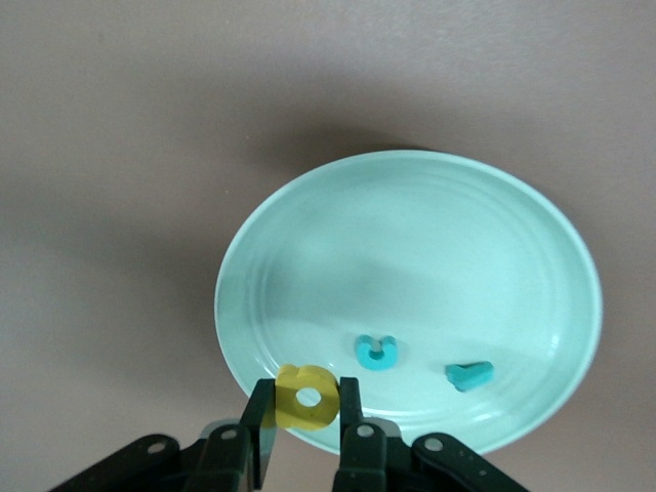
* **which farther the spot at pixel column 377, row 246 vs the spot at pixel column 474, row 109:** the spot at pixel column 377, row 246
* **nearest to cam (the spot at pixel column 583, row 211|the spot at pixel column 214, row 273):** the spot at pixel column 583, row 211
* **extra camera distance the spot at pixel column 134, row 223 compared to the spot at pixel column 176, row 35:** 4 centimetres
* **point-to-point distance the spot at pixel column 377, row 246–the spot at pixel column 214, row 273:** 10 centimetres
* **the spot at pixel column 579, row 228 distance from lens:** 20 centimetres
